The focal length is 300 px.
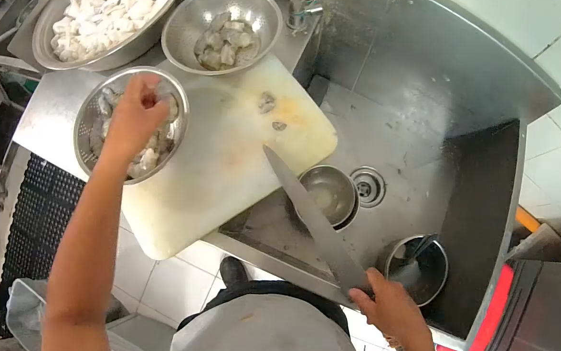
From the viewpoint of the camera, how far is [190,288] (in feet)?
4.05

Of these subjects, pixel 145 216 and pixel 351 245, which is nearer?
pixel 145 216

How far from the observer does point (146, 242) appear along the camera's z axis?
458mm

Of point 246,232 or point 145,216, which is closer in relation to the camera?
point 145,216

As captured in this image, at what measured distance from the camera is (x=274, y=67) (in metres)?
0.52

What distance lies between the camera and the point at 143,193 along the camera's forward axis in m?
0.48

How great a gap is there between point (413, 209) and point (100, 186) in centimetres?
79.6

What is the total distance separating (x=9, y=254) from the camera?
1.24 meters

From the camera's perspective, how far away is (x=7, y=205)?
1289 millimetres

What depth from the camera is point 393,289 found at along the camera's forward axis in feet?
1.20

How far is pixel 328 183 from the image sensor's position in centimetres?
77.4

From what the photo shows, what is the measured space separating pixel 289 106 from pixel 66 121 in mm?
499

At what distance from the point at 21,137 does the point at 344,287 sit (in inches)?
31.34

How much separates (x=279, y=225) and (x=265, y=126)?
356 mm

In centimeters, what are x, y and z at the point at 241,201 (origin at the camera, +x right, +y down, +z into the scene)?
(-6.4, 4.2, 47.3)

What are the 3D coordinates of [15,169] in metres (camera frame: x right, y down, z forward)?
(-1.668, -0.110, 1.308)

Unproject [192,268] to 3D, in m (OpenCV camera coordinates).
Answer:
(-0.407, 0.431, 1.283)

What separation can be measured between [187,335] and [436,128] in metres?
0.86

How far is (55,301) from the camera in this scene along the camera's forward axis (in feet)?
0.72

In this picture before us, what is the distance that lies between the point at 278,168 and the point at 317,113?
0.409 ft
